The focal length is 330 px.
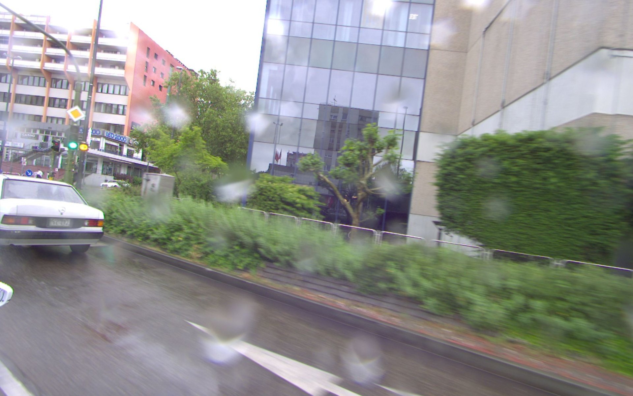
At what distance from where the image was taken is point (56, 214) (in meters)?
5.41

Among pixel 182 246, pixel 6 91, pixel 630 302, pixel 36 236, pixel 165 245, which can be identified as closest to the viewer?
pixel 630 302

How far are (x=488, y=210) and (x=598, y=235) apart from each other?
7.58 feet

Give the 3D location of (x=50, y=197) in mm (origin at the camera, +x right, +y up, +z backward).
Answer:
(-5529, 186, -6729)

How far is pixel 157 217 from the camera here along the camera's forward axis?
296 inches

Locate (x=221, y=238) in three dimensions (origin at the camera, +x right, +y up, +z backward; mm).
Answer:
(-2027, -626, -6799)

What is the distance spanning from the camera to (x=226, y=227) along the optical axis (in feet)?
22.1

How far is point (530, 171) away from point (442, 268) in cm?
466

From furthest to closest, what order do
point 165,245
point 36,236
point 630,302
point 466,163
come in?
point 466,163 > point 165,245 > point 36,236 > point 630,302

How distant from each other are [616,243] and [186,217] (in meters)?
9.97

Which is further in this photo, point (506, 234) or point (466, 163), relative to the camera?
point (466, 163)

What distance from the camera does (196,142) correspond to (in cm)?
1669

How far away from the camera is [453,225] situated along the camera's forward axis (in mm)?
8925

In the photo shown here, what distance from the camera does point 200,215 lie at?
781cm

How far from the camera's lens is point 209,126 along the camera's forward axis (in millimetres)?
37449

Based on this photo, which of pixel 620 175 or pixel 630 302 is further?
pixel 620 175

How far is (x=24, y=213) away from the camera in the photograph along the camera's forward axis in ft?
16.6

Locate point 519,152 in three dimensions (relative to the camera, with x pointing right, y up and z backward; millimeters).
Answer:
(5042, 1309, -8151)

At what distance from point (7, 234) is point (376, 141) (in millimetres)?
11982

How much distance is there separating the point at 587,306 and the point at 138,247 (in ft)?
27.1

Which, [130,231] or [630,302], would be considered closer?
[630,302]

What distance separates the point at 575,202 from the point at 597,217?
1.70 ft

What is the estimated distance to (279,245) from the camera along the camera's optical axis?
6220 mm
